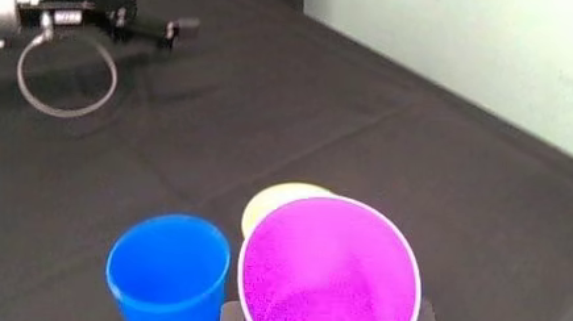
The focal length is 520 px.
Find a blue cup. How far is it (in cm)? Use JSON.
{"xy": [169, 263], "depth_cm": 31.4}
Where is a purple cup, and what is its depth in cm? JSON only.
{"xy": [329, 287], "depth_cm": 19.5}
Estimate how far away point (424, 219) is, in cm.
43.4
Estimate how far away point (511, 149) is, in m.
0.52
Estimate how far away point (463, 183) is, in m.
0.47
